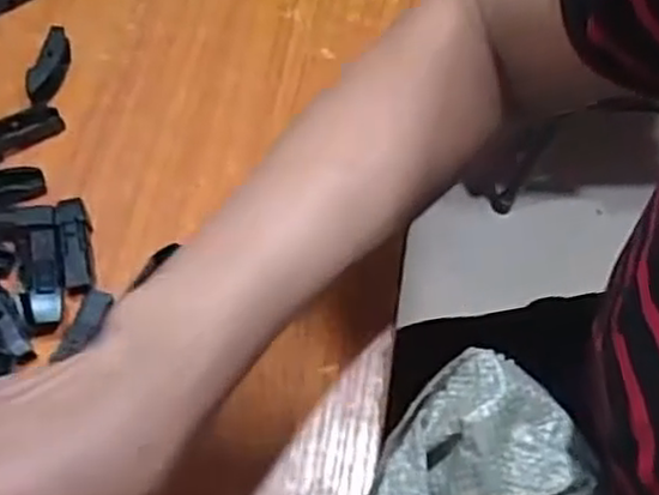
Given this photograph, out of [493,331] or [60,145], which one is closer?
[60,145]

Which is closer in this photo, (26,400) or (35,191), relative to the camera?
(26,400)

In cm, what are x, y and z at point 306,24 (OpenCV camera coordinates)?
(-1.4, -13.8, 51.8)

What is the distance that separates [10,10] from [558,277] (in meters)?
0.785

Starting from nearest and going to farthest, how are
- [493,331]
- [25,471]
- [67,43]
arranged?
[25,471]
[67,43]
[493,331]

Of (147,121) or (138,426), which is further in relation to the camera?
(147,121)

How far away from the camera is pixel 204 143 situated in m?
0.483

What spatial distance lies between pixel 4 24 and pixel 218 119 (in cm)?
14.5

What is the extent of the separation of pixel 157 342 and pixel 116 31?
284 millimetres

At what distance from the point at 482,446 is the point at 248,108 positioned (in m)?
0.234

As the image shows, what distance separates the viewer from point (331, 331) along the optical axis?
1.393 feet

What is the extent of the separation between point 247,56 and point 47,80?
4.49 inches

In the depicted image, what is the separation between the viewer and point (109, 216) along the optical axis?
0.456m

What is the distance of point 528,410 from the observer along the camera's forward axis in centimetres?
39.6

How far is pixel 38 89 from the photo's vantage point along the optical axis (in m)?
0.482

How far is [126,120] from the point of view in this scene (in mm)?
495

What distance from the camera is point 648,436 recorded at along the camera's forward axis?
0.296 meters

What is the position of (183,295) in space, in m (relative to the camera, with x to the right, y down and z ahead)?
(-0.052, 0.017, 0.311)

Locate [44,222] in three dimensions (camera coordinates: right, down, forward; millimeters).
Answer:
(-146, -13, 445)

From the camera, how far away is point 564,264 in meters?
1.101

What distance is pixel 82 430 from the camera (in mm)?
280

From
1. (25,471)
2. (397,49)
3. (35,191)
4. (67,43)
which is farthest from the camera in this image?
(67,43)

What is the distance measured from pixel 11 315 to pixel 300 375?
142mm
